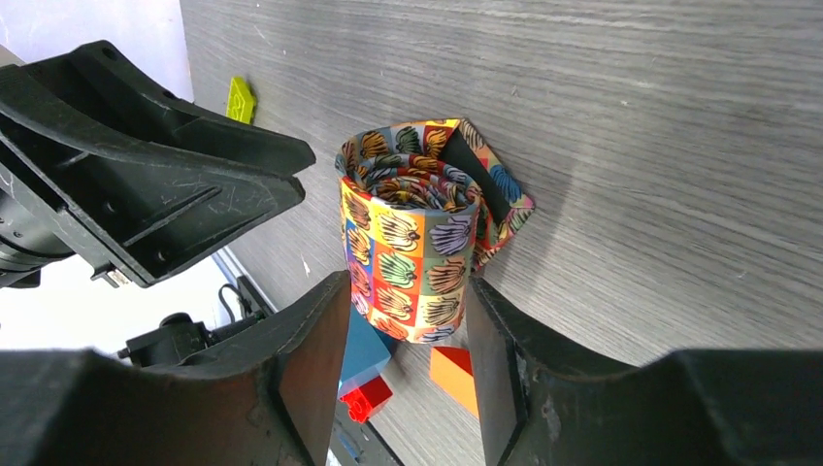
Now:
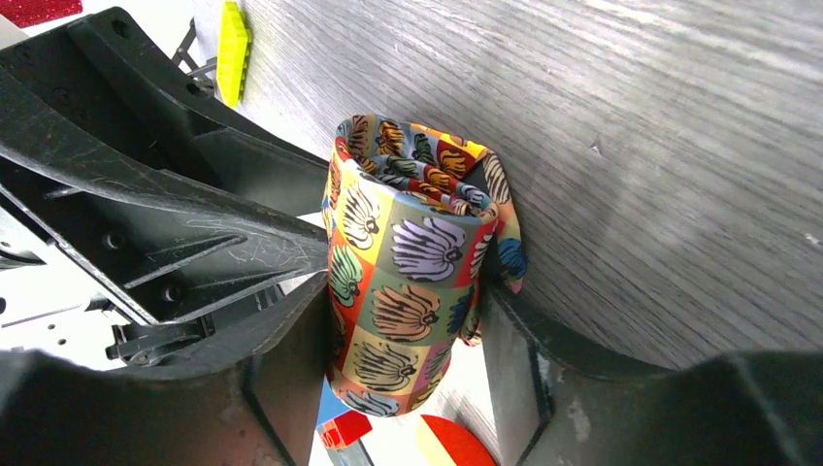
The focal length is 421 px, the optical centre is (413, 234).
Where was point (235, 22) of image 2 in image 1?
[242, 91]
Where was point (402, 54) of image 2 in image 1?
[386, 76]
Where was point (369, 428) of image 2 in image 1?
[389, 394]
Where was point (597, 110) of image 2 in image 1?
[512, 72]
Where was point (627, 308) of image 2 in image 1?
[554, 188]
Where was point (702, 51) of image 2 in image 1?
[555, 24]
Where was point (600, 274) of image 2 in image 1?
[535, 173]
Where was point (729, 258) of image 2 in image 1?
[596, 130]
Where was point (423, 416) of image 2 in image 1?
[435, 349]
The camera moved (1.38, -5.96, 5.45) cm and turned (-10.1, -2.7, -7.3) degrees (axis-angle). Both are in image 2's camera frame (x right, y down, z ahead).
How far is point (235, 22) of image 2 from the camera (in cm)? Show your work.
Same point in image 1: (242, 91)
Lens distortion: small
Corrected for the turn = (242, 91) rotated by (10.1, 2.7, 7.3) degrees = (277, -16)
Shift in x = 277 - 235 = 42 px
Pixels from centre = 277 - 413 = -136 px
Depth = (focal length * move right - pixels from centre * move ahead) / shift = (421 * 1.38 - (-136) * 5.45) / 42 = (580.98 - (-741.2)) / 42 = 1322.18 / 42 = 31.5 cm
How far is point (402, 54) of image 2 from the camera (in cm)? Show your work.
Same point in image 1: (386, 76)
Lens distortion: small
Corrected for the turn = (386, 76) rotated by (10.1, 2.7, 7.3) degrees = (431, -16)
Shift in y = -16 - 54 = -70 px
Pixels from centre = -16 - 234 = -250 px
Depth = (focal length * move down - pixels from centre * move ahead) / shift = (421 * (-5.96) - (-250) * 5.45) / (-70) = (-2509.16 - (-1362.5)) / (-70) = -1146.66 / (-70) = 16.4 cm
